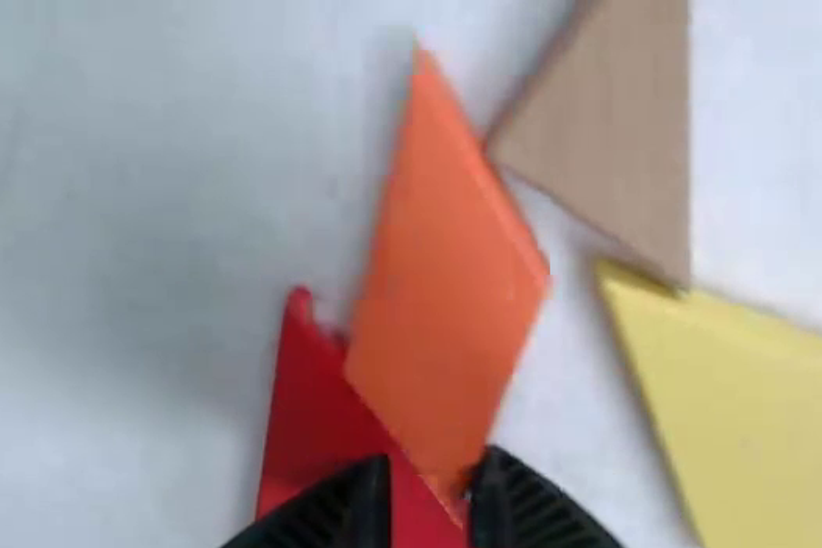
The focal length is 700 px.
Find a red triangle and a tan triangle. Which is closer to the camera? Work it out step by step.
Red triangle: at (328, 453), depth ≈ 12.5 cm
Tan triangle: at (616, 131), depth ≈ 8.5 cm
Compare the depths: 8.5 < 12.5
Answer: tan triangle
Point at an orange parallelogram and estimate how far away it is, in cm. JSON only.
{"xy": [446, 313], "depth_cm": 10.6}
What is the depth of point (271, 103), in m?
0.09
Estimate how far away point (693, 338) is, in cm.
9.9
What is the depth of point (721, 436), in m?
0.11
